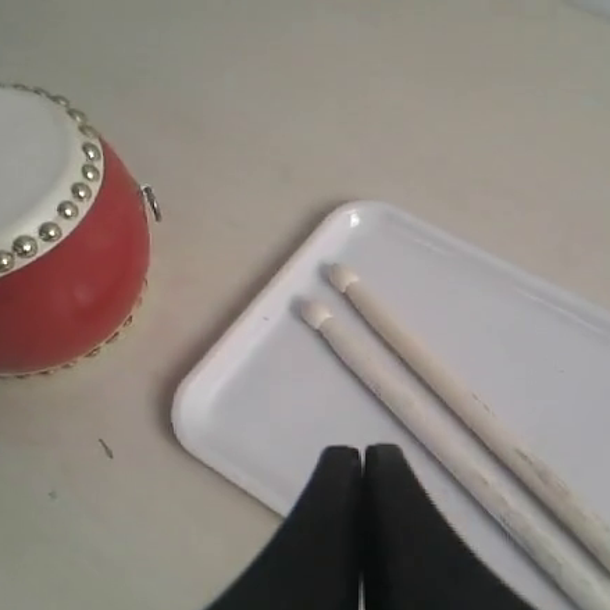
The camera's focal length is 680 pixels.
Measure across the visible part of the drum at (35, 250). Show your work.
True span ≈ 14.7 cm
Edges: (35, 88), (35, 373)
Apparent span = 373 - 88 = 285 px
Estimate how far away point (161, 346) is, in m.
0.392
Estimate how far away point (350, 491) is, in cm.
9.7
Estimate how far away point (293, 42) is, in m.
0.543
